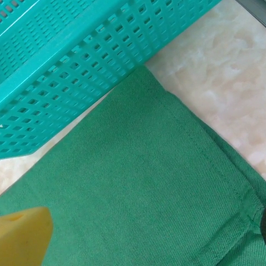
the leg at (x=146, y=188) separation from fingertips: 0.104 metres
